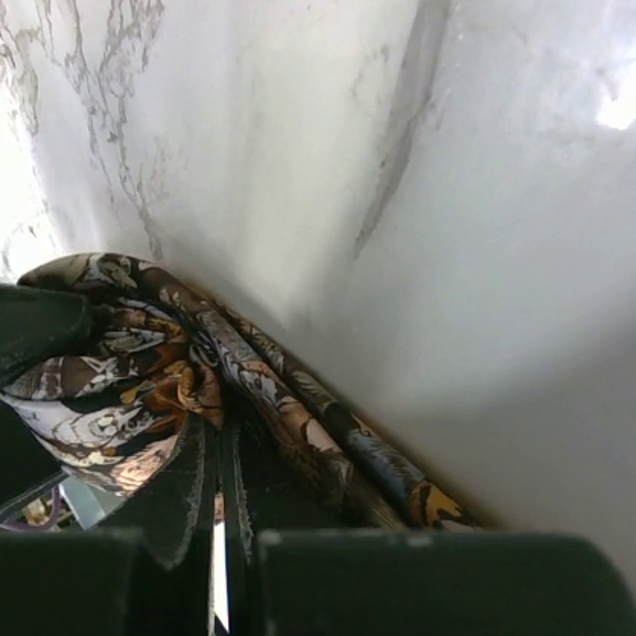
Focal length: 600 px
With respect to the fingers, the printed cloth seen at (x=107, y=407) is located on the left.
